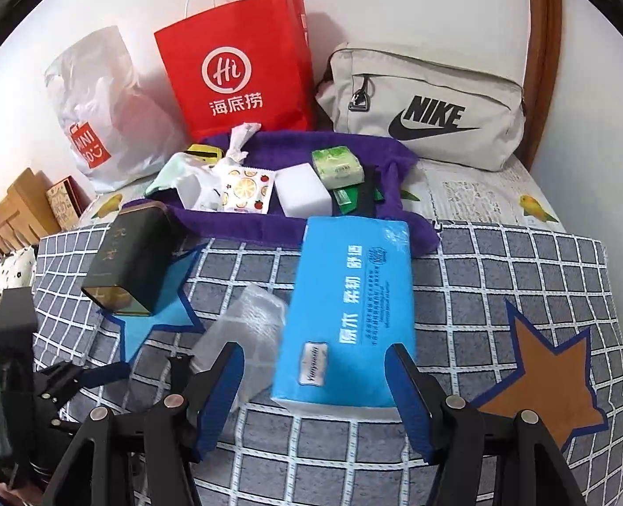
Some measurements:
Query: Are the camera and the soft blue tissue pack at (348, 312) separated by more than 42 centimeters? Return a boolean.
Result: False
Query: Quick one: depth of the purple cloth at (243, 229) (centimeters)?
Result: About 28.5 centimeters
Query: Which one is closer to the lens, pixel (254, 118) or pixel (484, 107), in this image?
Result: Pixel (484, 107)
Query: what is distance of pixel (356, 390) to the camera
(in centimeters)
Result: About 13.8 centimeters
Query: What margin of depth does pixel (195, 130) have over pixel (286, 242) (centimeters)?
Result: About 16.1 centimeters
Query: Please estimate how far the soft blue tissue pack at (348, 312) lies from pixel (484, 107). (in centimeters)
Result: About 39.1 centimeters
